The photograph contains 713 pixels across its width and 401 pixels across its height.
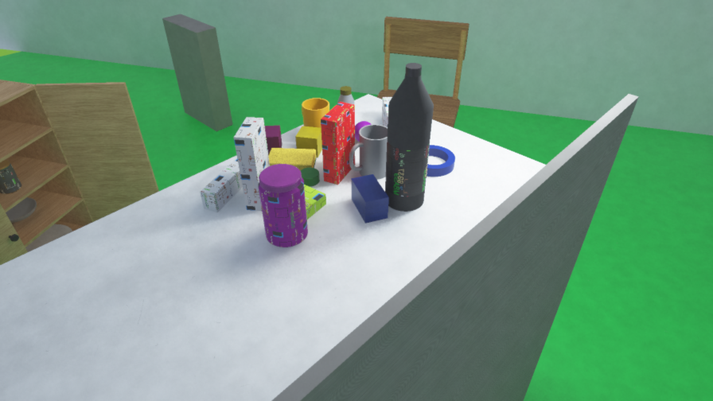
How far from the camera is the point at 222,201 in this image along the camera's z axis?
1.06m

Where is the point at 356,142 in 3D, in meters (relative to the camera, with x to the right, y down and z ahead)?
(0.001, -0.156, 1.286)

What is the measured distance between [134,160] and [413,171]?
4.636 ft

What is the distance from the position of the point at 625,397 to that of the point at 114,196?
2141 mm

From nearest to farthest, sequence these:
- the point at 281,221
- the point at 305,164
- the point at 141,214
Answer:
1. the point at 281,221
2. the point at 141,214
3. the point at 305,164

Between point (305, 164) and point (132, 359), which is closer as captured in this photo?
point (132, 359)

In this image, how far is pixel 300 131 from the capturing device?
1219 mm

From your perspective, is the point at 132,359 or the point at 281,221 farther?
the point at 281,221

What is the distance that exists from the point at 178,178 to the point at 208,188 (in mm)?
1900

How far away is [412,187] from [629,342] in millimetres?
1418

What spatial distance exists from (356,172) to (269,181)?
0.33 meters

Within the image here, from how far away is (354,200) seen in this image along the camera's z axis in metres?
1.06

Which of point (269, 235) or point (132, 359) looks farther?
point (269, 235)

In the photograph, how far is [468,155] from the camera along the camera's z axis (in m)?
1.23

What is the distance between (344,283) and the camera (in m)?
0.88

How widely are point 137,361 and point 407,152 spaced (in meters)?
0.60

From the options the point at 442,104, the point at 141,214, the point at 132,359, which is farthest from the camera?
the point at 442,104

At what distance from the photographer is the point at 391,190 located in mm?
1032

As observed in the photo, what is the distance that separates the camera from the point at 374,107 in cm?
145.0

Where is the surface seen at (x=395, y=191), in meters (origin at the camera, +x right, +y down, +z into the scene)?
(0.084, -0.019, 1.025)

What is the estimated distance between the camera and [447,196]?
3.580ft

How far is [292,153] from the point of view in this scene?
1.19 meters

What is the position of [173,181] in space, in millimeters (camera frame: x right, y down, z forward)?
(-1055, -112, 2774)
